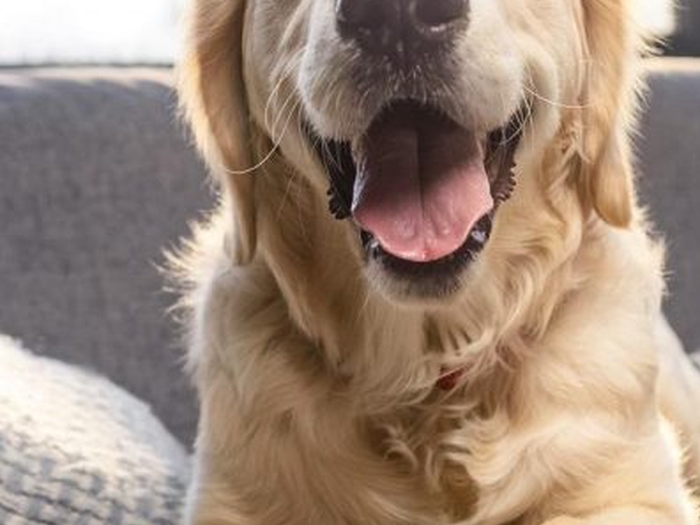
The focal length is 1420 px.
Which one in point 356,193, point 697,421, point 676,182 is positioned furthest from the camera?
point 676,182

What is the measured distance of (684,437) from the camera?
81.4 inches

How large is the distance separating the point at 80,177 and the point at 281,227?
2.53ft

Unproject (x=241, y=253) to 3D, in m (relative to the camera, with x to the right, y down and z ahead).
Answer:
(-0.12, -0.01, 1.60)

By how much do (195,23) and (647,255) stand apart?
2.04 feet

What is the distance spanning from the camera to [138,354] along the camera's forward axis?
2.21 meters

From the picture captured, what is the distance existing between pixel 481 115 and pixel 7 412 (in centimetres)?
58

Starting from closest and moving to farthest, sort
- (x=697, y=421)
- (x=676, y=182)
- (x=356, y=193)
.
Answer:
(x=356, y=193)
(x=697, y=421)
(x=676, y=182)

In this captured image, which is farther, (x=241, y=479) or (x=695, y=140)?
(x=695, y=140)

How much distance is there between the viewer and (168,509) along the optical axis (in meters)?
1.60

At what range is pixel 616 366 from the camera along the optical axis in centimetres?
152

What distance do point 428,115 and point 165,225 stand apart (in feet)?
3.15

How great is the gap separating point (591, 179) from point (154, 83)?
1050 mm

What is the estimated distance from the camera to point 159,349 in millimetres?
2231

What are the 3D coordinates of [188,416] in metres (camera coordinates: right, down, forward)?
(-0.25, 0.24, 2.20)

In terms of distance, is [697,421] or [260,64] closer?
[260,64]

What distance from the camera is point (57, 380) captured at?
5.64ft

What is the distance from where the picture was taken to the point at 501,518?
1429 mm

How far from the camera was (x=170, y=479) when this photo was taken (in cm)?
165

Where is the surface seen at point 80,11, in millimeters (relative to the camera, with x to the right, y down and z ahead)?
(-562, -525, 3070)

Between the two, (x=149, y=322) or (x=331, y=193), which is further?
(x=149, y=322)

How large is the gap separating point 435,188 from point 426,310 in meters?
0.12

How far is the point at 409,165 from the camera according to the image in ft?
4.70
